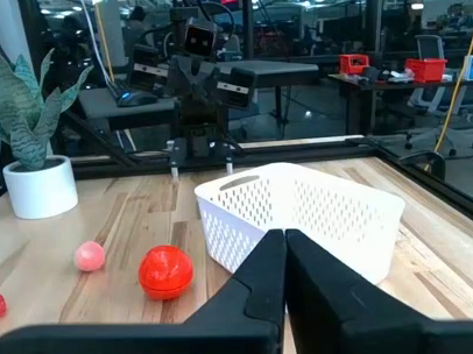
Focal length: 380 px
Wrist camera up/down from the tool axis toward the orange toy at (166, 270)	Down.
end effector to the orange toy at (166, 270) axial	21.8cm.
lateral gap from the gripper to the orange toy at (166, 270)	9.5cm left.
